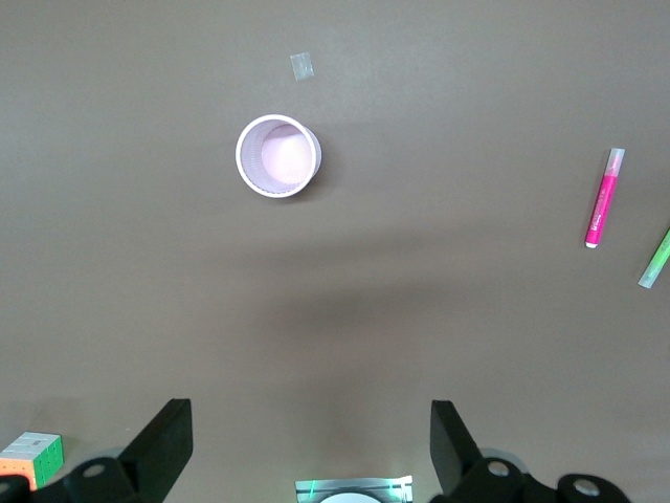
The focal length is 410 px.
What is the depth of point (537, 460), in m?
0.639
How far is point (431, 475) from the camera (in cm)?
65.5
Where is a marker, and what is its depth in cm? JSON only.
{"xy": [608, 186], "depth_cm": 52.3}
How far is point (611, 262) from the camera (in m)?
0.553
